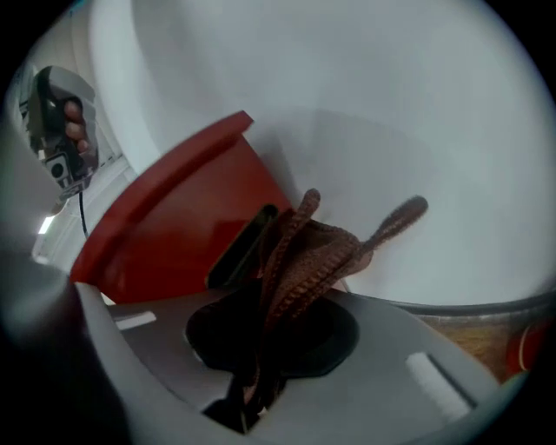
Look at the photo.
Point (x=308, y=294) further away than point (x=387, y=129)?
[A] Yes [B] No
B
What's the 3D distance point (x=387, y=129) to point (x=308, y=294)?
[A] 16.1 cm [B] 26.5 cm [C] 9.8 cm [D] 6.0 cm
A
